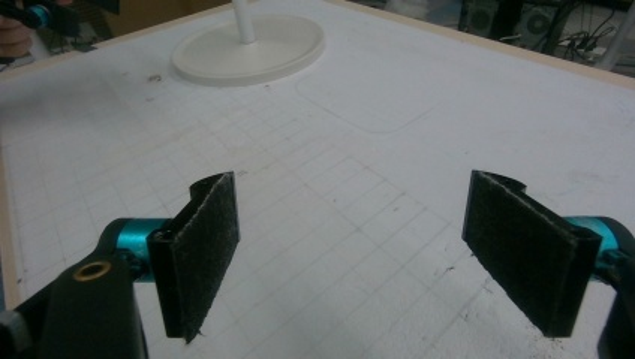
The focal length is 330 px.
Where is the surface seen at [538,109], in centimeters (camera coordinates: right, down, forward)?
(20.6, -6.4, 30.1)

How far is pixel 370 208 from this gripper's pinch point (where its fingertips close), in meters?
0.12

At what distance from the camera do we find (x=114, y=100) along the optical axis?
38.0cm

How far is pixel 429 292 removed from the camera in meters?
0.18

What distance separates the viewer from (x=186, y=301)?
0.228 ft

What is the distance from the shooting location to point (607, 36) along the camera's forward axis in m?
1.73

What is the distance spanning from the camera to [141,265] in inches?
2.77

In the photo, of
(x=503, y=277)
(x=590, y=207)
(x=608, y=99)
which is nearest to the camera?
(x=503, y=277)

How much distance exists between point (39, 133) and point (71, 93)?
0.09 m

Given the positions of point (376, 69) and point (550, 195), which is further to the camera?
point (376, 69)

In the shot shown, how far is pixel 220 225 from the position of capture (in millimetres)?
89

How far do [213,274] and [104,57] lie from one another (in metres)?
0.54

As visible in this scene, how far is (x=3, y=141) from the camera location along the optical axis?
337mm

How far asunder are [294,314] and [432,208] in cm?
11.8

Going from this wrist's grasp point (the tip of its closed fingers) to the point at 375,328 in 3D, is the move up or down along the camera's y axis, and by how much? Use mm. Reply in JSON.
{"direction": "down", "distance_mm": 74}

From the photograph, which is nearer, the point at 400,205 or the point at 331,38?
the point at 400,205

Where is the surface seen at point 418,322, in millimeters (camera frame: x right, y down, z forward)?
(54, 77, 174)

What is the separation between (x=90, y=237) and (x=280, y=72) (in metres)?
0.25

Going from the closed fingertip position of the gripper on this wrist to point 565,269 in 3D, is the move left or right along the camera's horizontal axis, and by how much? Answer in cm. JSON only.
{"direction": "right", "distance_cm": 4.1}

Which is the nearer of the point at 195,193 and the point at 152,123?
the point at 195,193

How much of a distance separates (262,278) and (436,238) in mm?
113

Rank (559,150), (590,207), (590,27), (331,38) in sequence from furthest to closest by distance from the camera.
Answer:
1. (590,27)
2. (331,38)
3. (559,150)
4. (590,207)

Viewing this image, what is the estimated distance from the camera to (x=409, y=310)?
179 millimetres

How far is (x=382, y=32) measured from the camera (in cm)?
46.5

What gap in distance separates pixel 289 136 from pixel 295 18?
0.917 ft

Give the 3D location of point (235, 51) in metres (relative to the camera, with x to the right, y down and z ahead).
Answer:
(-0.107, -0.166, 0.425)

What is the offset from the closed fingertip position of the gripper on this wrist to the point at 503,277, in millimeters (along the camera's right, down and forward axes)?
(39, 19, -29)
